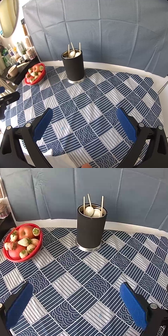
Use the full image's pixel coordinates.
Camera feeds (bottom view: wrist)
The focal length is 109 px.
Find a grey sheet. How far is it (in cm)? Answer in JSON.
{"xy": [102, 173], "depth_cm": 35.6}
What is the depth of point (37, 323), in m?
0.270
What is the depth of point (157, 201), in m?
0.402
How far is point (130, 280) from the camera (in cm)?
36.1
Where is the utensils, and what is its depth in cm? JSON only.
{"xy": [96, 213], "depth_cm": 38.5}
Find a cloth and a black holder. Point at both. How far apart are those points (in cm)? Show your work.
Cloth: pixel (76, 278), depth ≈ 37.2 cm
Black holder: pixel (91, 227), depth ≈ 35.7 cm
Difference across the image ≈ 18.3 cm
Depth difference = 37.2 - 35.7 = 1.5 cm
Straight-line distance = √(difference across the image² + depth difference²) = √(18.3² + 1.5²) = 18.4 cm
